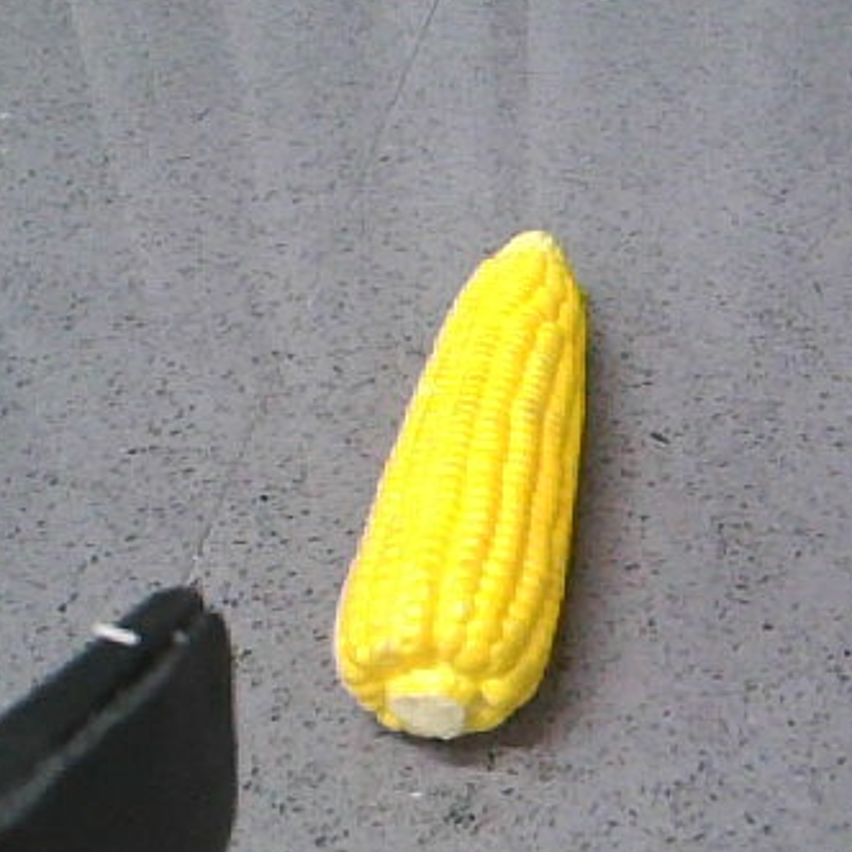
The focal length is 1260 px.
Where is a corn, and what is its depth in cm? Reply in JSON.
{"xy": [452, 596], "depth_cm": 27.9}
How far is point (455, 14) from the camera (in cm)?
61.3
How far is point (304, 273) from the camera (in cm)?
44.5
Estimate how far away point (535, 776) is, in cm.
29.4
